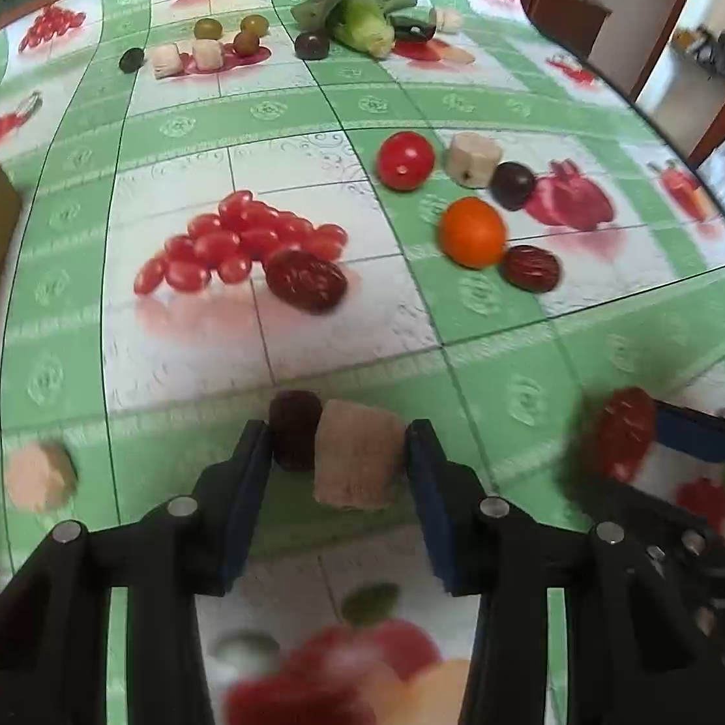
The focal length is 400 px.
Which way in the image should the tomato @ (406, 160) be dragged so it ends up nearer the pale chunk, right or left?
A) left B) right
A)

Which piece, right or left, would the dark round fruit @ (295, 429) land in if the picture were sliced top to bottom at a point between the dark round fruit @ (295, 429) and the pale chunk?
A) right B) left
A)

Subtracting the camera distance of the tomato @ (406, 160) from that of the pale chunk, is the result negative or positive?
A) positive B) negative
B)

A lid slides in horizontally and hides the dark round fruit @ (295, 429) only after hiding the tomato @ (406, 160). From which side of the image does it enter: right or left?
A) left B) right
B)

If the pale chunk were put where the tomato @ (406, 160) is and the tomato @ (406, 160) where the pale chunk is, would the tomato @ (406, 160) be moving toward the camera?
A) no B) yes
B)

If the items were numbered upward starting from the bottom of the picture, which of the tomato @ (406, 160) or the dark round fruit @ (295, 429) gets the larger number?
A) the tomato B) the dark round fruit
A)

